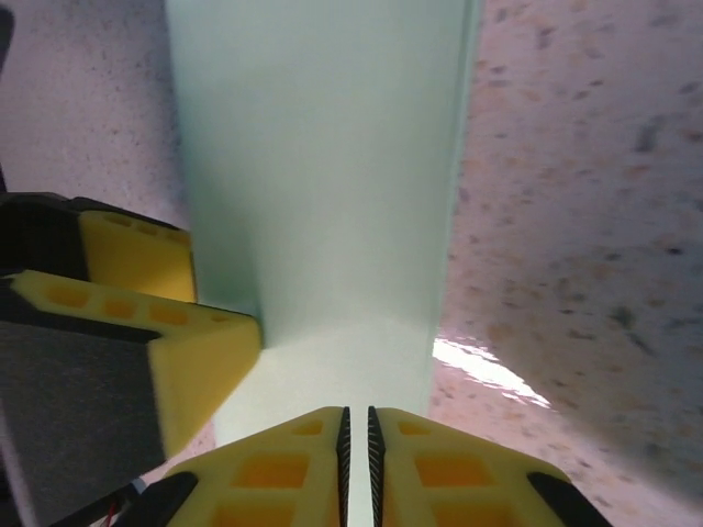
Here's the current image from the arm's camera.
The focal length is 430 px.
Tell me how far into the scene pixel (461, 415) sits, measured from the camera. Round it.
0.11 m
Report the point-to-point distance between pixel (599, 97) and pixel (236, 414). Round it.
0.17 m
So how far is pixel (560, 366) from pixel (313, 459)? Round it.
0.06 m
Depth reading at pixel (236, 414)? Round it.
0.18 m
